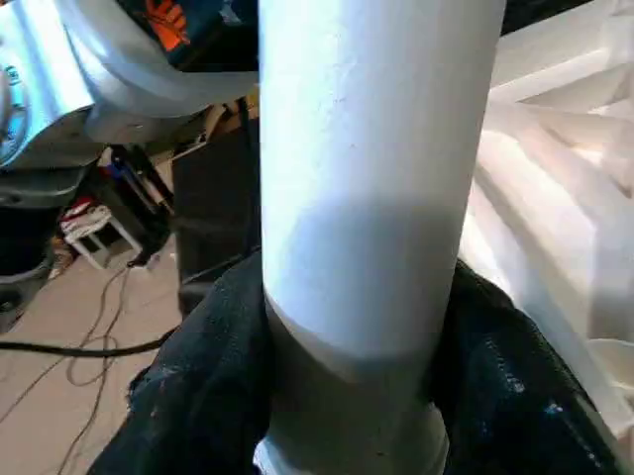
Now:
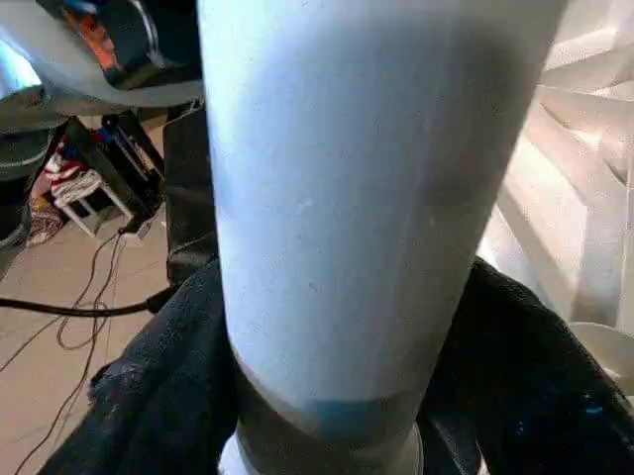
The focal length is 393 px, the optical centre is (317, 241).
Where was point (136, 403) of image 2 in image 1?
on the gripper
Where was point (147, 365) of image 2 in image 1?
on the gripper
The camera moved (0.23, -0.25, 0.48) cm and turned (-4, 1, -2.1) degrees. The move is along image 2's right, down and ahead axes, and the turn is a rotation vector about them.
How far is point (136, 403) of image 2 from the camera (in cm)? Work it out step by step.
Match in image 1: it moves with the camera, so can't triangulate
Estimated depth: about 5.5 cm
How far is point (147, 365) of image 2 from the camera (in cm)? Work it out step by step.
Match in image 1: it moves with the camera, so can't triangulate
Estimated depth: about 6.0 cm
